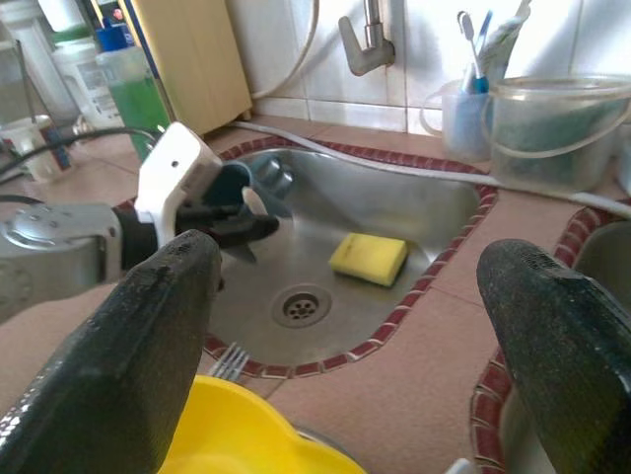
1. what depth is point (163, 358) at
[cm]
6.6 centimeters.
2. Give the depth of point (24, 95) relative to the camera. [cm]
78.1 centimeters.
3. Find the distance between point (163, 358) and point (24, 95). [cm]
94.5 centimeters.
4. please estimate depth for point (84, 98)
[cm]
82.0 centimeters.
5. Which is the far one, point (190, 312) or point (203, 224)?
Point (203, 224).
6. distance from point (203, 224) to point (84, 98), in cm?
68.7 centimeters.
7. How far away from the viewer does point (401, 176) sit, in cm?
50.1 centimeters.
